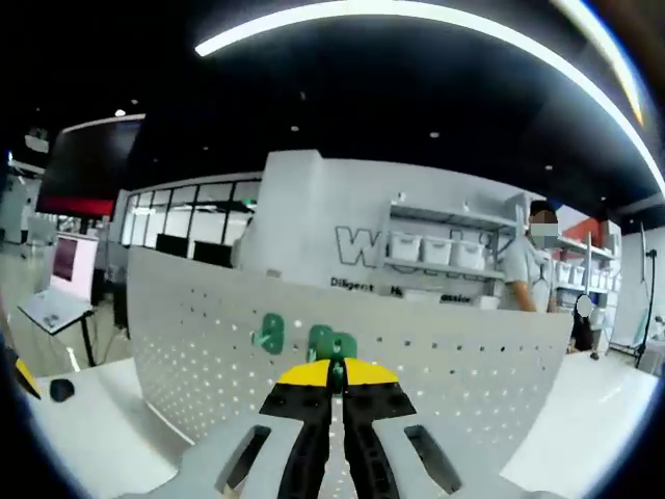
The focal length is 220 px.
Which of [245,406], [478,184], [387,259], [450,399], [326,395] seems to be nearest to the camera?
[326,395]

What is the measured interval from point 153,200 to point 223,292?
6.29m

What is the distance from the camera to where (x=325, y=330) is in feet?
0.65

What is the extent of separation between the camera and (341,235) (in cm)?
275.7

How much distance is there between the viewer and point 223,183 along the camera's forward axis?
3694 millimetres

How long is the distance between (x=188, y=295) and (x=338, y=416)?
0.23 m

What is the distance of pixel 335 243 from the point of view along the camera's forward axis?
2.77 meters

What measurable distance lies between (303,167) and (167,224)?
375.2cm

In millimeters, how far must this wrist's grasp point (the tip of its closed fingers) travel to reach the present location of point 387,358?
76

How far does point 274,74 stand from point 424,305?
2.26 meters

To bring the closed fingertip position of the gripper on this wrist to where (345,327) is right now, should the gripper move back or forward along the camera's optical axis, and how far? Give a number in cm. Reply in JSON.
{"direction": "forward", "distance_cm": 6.6}

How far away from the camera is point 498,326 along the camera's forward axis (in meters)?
0.16

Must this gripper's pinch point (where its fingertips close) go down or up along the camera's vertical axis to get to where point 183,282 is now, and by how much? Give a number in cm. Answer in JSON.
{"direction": "up", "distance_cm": 2.2}

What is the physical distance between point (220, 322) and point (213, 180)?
177.09 inches

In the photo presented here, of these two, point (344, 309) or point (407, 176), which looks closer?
point (344, 309)

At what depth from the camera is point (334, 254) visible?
108.55 inches

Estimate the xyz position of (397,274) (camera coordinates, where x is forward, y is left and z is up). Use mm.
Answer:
(2533, -719, -208)

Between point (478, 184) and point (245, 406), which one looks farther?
point (478, 184)

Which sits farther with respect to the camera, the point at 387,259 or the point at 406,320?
the point at 387,259

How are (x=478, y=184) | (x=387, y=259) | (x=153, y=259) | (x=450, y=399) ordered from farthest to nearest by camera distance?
1. (x=478, y=184)
2. (x=387, y=259)
3. (x=153, y=259)
4. (x=450, y=399)

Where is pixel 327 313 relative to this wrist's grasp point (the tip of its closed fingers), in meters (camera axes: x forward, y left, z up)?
(0.071, 0.019, 0.004)

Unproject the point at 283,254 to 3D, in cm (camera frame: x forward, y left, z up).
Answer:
(258.6, 63.8, 3.8)

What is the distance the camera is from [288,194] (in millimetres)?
2638

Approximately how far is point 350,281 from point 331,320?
8.231ft

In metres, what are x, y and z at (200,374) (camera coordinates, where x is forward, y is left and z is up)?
(0.233, 0.191, -0.165)

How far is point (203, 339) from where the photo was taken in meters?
0.23

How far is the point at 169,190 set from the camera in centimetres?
401.8
